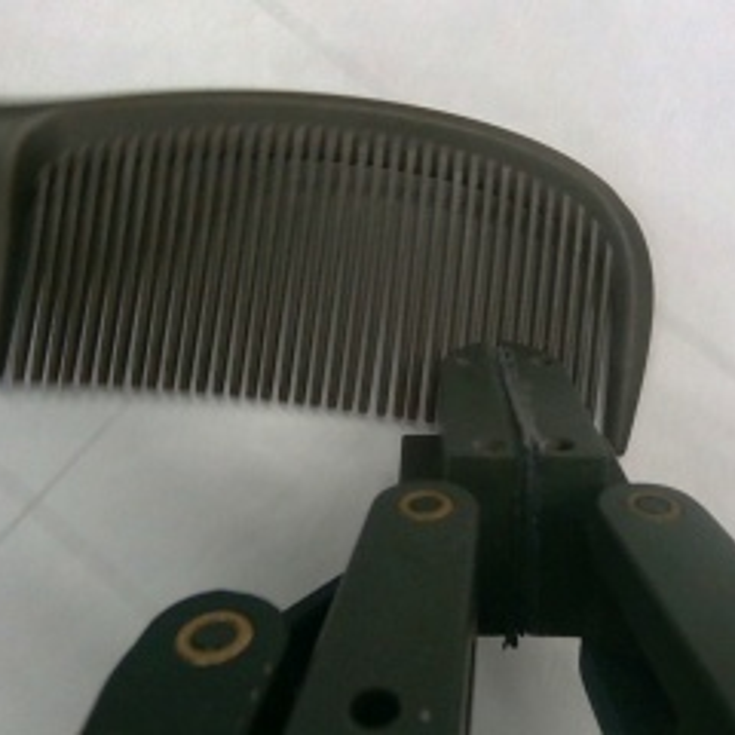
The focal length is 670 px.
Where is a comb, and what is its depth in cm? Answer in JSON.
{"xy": [255, 246], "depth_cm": 9.9}
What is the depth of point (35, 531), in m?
0.106
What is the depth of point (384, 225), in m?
0.100
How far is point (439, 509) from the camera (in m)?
0.069
